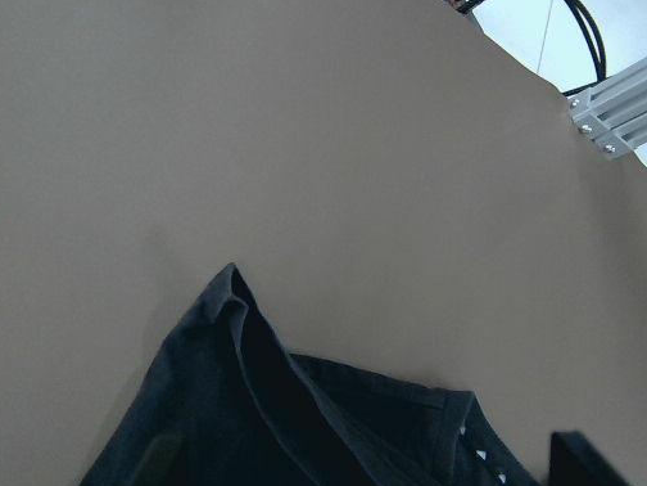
Operator: Tell me the distance between the camera and pixel [184, 320]. Use centimeters. Round it.
Robot: 31
Operator: Compute the depth of pixel [181, 158] in camera coordinates. Use centimeters. Round it.
Robot: 34
Operator: At what distance from the camera does pixel [1, 32] appear (centimeters)? Round it.
Robot: 31
Operator: From pixel [393, 404], how far is pixel [1, 32] (centimeters)? Round it.
Robot: 30
